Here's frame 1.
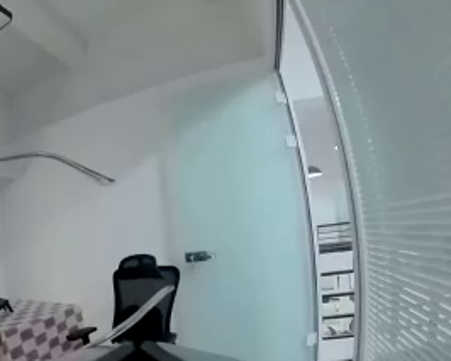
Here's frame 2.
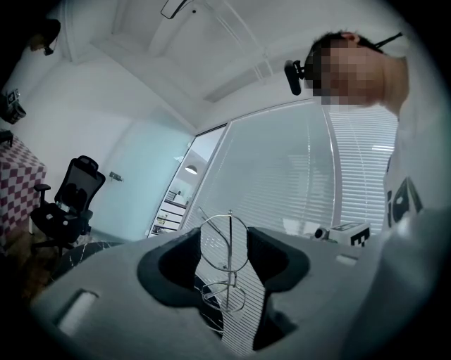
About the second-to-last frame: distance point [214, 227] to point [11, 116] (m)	3.42
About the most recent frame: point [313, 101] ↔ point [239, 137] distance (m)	0.90
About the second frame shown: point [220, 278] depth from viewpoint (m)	0.55
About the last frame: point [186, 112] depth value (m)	2.19
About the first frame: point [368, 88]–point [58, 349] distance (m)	2.19
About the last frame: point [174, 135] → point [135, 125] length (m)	0.76
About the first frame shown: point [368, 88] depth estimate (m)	0.76
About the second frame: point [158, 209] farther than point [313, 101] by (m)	1.07
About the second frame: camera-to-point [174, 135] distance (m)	1.96
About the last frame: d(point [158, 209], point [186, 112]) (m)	2.24
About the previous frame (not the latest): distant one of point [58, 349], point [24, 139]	point [24, 139]
